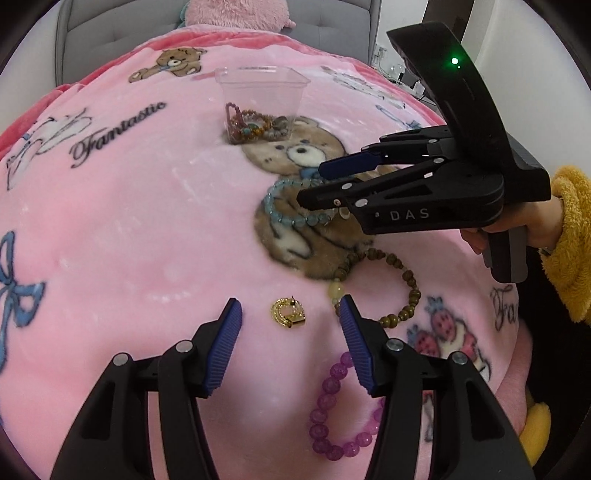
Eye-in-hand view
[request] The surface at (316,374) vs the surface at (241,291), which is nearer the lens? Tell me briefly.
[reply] The surface at (316,374), it seems.
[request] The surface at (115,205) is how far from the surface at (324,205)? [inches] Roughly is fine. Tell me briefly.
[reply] Close to 7 in.
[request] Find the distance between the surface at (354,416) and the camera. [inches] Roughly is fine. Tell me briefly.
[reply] Estimated at 4 in.
